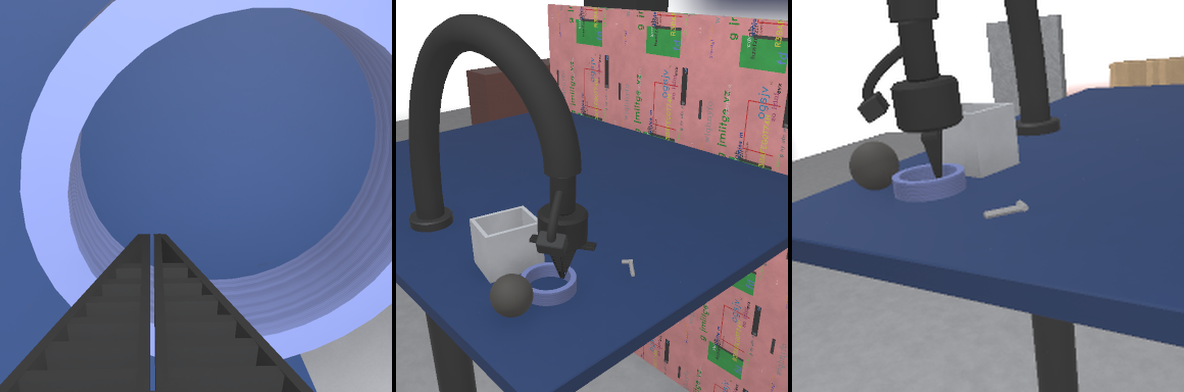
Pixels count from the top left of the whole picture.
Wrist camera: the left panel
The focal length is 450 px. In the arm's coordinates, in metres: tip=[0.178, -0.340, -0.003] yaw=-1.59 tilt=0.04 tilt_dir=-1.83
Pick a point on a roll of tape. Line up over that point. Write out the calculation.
Roll of tape: pixel (376, 223)
Where the gripper would land: (149, 212)
Gap right in the picture ≈ 0.057 m
Gap up in the picture ≈ 0.002 m
Picture right, in the arm's axes = (cos(yaw), sin(yaw)) = (cos(-1.59), sin(-1.59)) = (-0.019, -1.000)
Picture up, in the arm's axes = (-sin(yaw), cos(yaw)) = (1.000, -0.019)
Move = gap right × picture right + gap up × picture up = 0.057 × (-0.019, -1.000) + 0.002 × (1.000, -0.019) = (0.001, -0.057) m
Goal = tip + move = (0.178, -0.340) + (0.001, -0.057) = (0.179, -0.397) m
Length of the move = √(0.001² + (-0.057)²) = 0.057 m
Already lined up (within 0.02 m)? 0.057 ≥ 0.02, so no
